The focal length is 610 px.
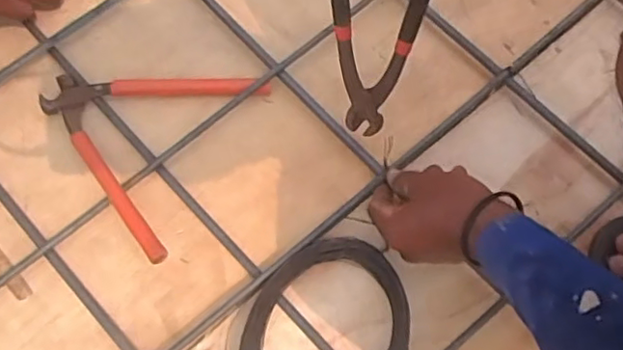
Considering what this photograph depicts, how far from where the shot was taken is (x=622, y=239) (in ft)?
1.824

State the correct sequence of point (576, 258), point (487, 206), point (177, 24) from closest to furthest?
point (576, 258)
point (487, 206)
point (177, 24)

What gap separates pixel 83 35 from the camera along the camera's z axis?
631mm

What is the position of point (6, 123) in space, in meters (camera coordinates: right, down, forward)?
(-0.297, -0.050, 0.593)

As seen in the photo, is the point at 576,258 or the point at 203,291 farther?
the point at 203,291

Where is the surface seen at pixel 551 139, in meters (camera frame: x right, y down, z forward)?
(0.238, -0.035, 0.612)

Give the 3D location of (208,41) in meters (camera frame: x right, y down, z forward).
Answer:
(-0.108, -0.139, 0.642)

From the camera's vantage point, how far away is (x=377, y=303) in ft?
1.816

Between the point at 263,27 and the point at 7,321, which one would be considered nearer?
the point at 7,321

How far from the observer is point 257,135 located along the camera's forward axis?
60.5 centimetres

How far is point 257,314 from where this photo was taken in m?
0.526

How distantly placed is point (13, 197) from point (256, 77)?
0.258 metres

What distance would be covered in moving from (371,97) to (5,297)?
365 mm

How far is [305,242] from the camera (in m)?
0.551

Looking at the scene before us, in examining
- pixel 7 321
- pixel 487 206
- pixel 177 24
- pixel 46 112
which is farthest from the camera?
pixel 177 24

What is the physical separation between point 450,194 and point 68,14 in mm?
444

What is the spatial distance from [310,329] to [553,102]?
0.338 m

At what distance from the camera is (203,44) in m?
0.642

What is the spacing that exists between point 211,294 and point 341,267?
12.0 cm

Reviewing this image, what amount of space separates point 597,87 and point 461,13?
0.157 m

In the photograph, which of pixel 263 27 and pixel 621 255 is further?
pixel 263 27

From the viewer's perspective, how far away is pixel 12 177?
1.883 ft

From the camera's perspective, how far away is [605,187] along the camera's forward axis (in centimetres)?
59.4
